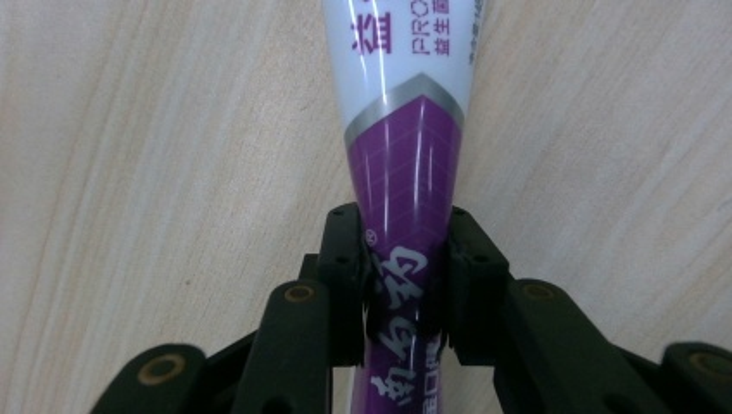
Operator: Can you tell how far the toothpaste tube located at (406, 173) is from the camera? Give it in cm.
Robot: 7.2 cm
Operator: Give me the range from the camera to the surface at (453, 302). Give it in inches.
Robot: 2.9 in
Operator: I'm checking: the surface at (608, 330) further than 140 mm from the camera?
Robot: no
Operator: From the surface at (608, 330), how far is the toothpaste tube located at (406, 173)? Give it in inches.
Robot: 3.5 in
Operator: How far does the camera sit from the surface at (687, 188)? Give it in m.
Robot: 0.101 m
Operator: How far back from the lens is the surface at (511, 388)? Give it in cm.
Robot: 6.4 cm
